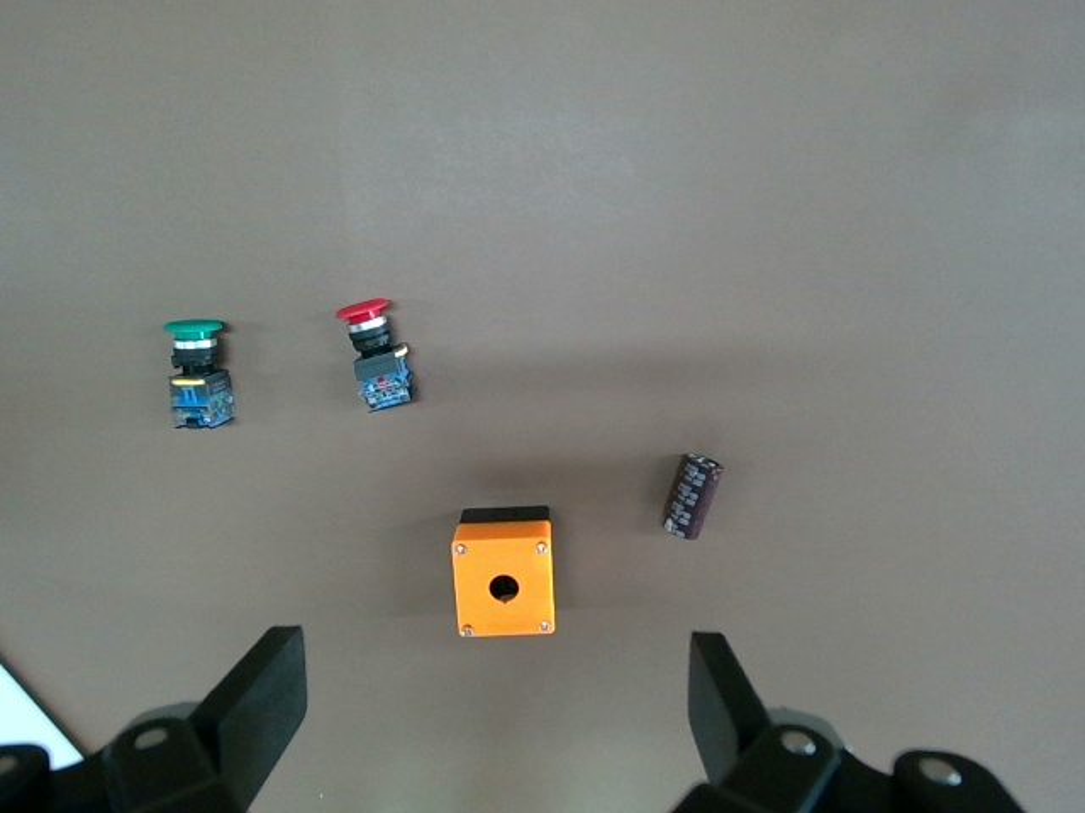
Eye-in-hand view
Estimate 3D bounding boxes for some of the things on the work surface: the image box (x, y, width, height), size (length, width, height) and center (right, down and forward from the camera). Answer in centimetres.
1. orange box: [451, 506, 105, 131]; [8.0, 7.3, 6.1]; [-2.9, 12.3, 51.0] cm
2. black cylindrical capacitor: [663, 454, 61, 86]; [6.6, 2.9, 2.4]; [11.6, 7.0, 51.7] cm

